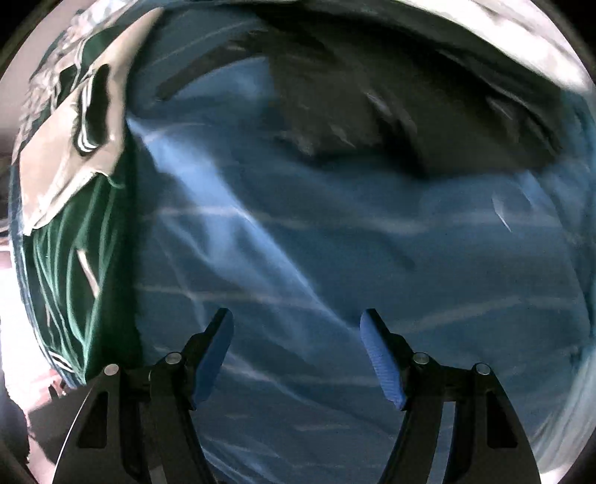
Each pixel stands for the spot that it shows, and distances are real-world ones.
**Question:** Between the spot at (191,372) and the spot at (190,382), what's the distance?
**Answer:** About 0.4cm

**Question:** Camera distance of the spot at (190,382)?
**Answer:** About 6.1cm

**Question:** How far off is the spot at (136,375) from whoever took this picture?
**Answer:** About 6.0cm

